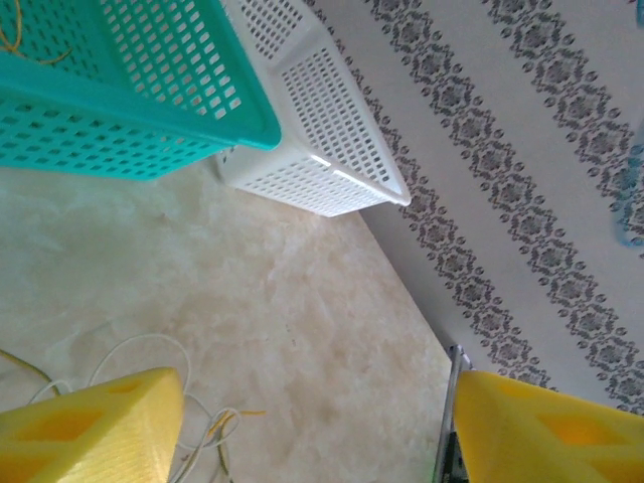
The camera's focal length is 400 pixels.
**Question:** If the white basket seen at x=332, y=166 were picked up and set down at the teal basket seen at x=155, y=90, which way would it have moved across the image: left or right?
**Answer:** left

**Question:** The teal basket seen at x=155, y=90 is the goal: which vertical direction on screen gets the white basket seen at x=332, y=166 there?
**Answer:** up

